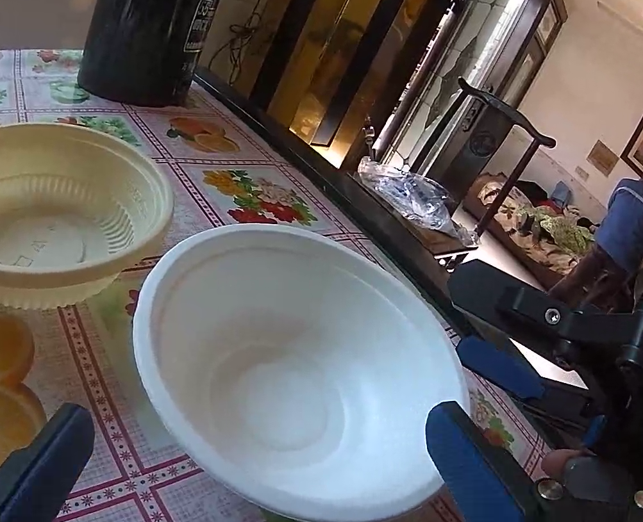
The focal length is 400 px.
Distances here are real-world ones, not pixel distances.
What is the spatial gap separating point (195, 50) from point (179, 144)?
151 millimetres

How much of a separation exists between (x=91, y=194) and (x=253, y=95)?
135.0cm

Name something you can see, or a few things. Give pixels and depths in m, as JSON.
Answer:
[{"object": "large white foam bowl", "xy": [298, 370], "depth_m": 0.208}]

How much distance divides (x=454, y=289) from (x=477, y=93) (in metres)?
1.518

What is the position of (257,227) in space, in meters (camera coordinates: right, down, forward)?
(-0.032, -0.017, 0.200)

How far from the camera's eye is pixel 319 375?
21.1 cm

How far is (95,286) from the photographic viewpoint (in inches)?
6.23

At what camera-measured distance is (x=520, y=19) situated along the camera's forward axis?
57.44 inches

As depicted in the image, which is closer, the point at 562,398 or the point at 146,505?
the point at 146,505

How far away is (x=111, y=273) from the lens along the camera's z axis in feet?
0.481

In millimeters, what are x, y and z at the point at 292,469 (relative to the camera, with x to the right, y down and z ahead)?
(-11, 94, 161)

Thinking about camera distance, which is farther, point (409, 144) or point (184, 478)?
point (409, 144)

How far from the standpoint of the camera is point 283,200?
357 millimetres

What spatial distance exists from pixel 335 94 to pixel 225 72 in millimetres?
432

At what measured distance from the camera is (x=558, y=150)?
3.751m

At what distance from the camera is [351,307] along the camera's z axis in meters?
0.220

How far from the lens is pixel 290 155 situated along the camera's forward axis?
1.477 feet

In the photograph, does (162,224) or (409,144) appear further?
(409,144)
